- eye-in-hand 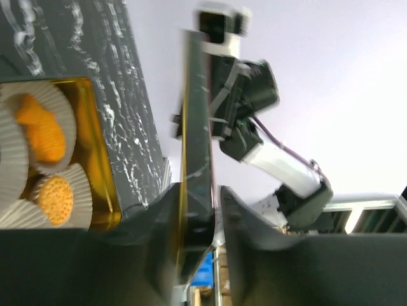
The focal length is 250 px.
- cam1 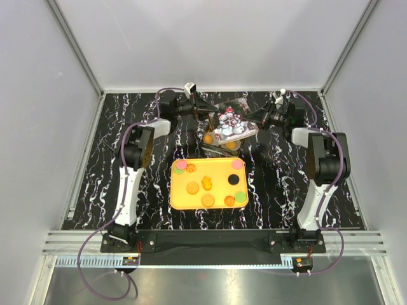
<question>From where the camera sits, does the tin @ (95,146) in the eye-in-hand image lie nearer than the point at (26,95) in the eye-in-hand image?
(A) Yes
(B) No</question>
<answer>(B)</answer>
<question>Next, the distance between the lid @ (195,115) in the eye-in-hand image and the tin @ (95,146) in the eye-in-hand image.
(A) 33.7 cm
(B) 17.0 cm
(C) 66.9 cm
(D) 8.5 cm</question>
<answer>(B)</answer>
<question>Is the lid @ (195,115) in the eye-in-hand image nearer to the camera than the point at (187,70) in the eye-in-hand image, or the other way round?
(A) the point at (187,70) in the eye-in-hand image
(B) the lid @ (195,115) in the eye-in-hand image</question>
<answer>(B)</answer>
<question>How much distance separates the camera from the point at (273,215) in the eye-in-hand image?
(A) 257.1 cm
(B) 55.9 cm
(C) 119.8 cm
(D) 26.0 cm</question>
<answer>(B)</answer>
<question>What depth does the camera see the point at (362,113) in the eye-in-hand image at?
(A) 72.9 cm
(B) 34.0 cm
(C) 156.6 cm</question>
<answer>(A)</answer>
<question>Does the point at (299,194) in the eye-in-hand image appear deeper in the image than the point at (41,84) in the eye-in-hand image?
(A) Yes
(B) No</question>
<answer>(A)</answer>
